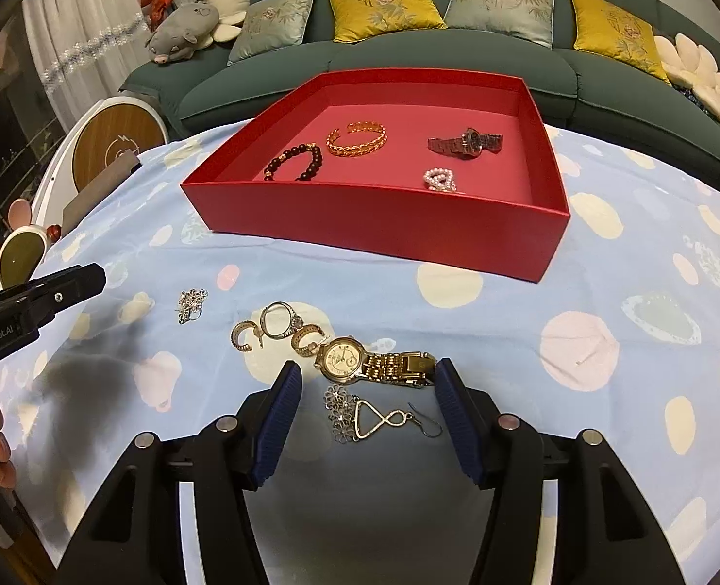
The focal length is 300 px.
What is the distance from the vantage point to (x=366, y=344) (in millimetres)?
139

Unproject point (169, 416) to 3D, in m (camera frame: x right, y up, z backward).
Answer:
(-0.106, -0.069, -0.131)

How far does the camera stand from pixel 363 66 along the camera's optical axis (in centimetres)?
64.7

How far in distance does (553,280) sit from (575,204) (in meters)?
0.08

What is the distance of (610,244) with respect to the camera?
0.468ft

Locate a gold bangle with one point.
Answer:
[359, 139]

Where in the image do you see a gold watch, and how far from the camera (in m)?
(365, 359), 0.132 m

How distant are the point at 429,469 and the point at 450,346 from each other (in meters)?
0.06

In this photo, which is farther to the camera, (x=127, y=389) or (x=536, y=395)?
(x=127, y=389)

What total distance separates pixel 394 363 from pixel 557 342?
8.0cm

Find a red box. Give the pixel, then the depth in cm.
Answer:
[365,213], 14.5 cm

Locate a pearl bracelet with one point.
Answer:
(440, 179)

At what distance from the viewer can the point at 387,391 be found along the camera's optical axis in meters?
0.12

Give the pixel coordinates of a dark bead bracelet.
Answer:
(297,163)

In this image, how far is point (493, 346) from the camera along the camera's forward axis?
0.13 meters

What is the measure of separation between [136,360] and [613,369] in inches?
11.00

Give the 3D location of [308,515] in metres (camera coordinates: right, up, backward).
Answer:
(-0.022, -0.092, -0.097)

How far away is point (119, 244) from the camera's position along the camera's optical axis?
0.24 m

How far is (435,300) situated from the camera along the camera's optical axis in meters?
0.14

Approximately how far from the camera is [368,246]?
165mm

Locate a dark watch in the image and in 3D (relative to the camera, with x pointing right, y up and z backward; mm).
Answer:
[465, 144], at (82, 116, -203)

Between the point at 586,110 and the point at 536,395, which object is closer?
the point at 536,395

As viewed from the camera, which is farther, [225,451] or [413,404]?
[413,404]
